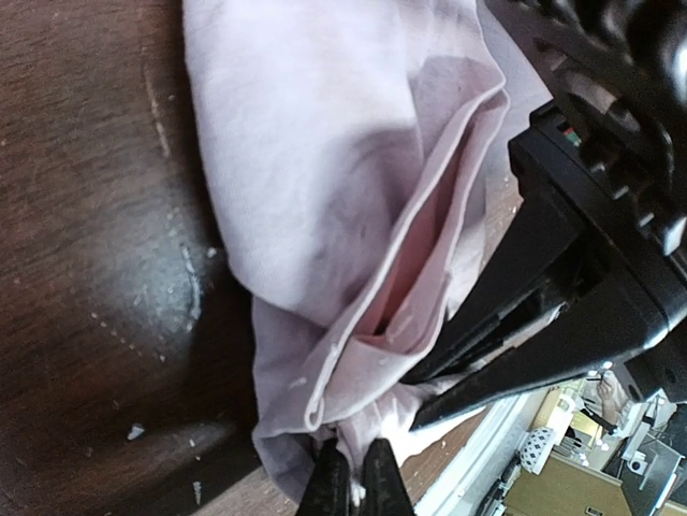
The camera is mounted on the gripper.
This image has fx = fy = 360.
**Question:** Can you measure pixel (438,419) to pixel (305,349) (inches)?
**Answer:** Approximately 1.8 inches

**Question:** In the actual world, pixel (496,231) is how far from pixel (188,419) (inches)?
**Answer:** Approximately 6.1 inches

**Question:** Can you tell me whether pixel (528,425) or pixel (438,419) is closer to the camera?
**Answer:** Pixel (438,419)

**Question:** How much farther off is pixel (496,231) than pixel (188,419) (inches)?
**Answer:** Approximately 4.0 inches

